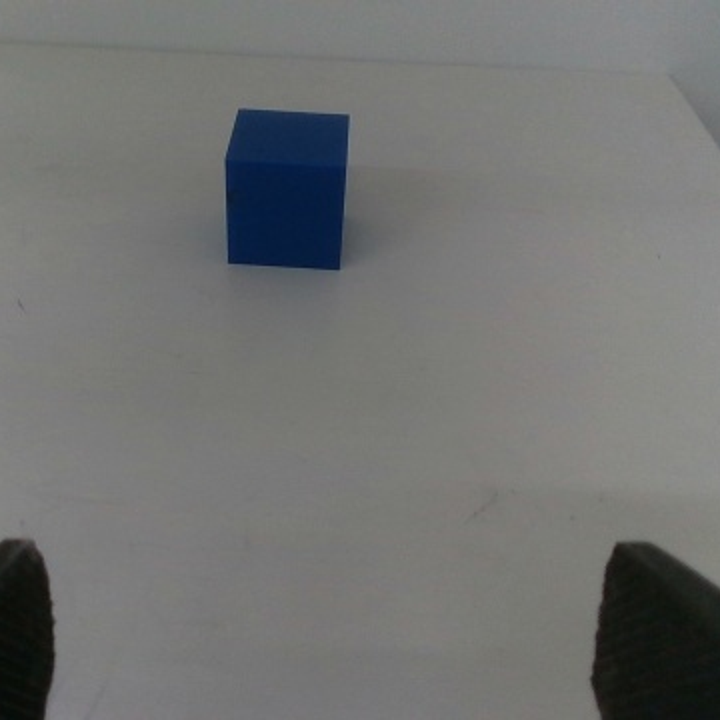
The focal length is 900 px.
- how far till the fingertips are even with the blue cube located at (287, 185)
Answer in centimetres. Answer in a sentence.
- In the pointing direction, the distance still to close between the jaws and the blue cube located at (287, 185) is 28.5 centimetres.
